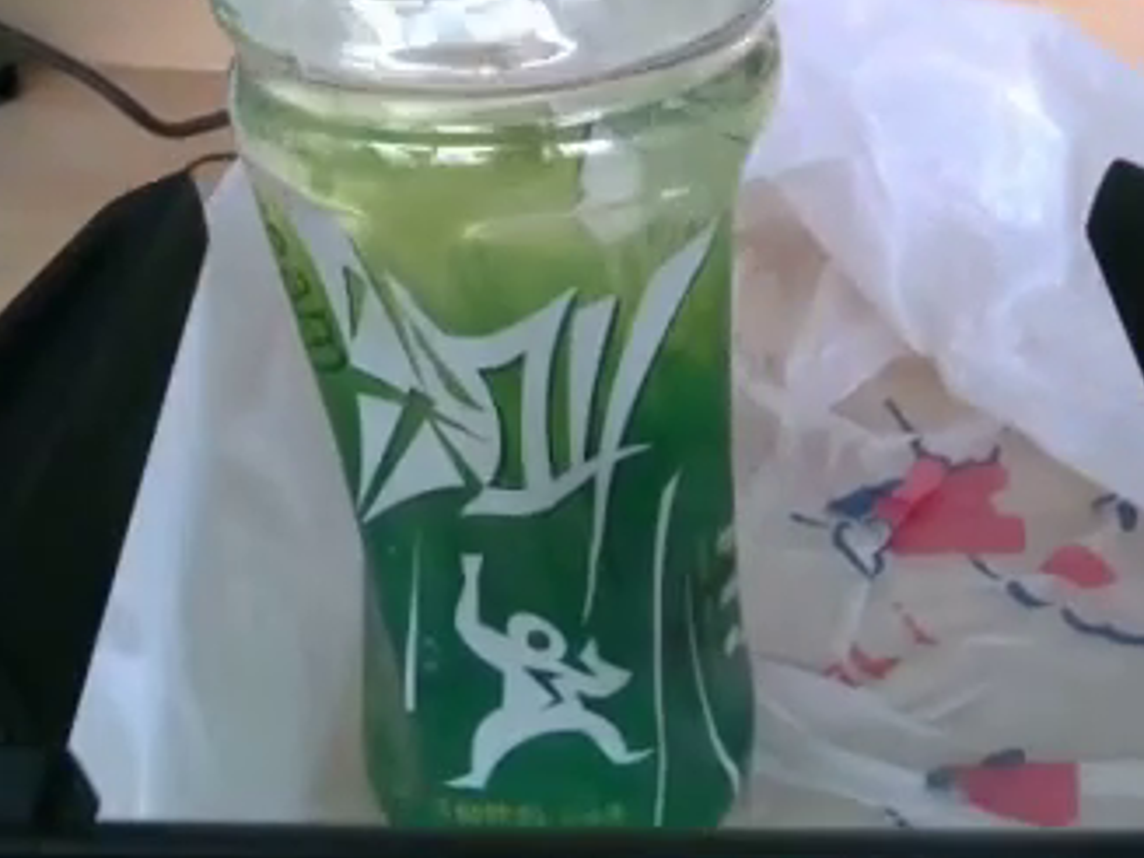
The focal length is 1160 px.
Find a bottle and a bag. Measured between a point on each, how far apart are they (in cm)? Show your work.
Bottle: pixel (509, 327), depth ≈ 14.0 cm
Bag: pixel (1002, 180), depth ≈ 29.7 cm
Gap across the image ≈ 12.2 cm
Depth gap = 29.7 − 14.0 = 15.7 cm
Total distance = √(gap across the image² + depth gap²) = √(12.2² + 15.7²) = 19.9 cm
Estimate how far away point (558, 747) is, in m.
0.187
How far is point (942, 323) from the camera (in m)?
0.308
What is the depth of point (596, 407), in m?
0.151
